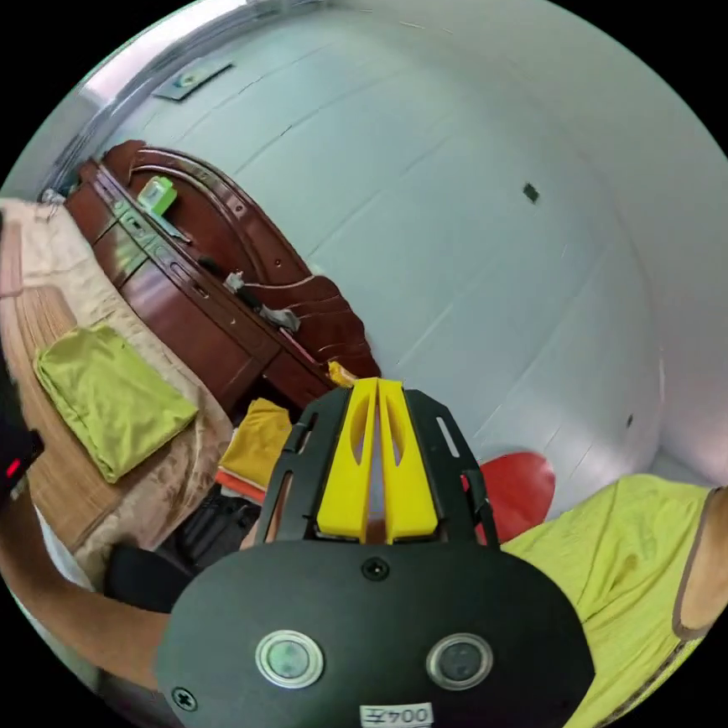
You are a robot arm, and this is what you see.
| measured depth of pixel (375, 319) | 43.9 inches |
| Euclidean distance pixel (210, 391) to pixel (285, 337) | 15.0 inches |
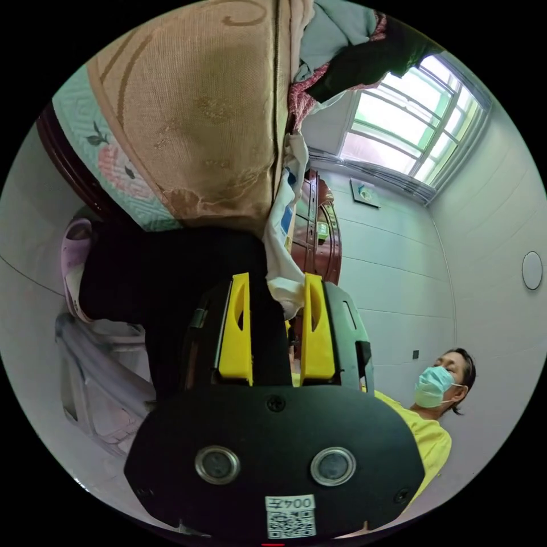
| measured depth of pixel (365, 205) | 87.4 inches |
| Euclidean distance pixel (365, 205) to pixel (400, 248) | 34.7 inches |
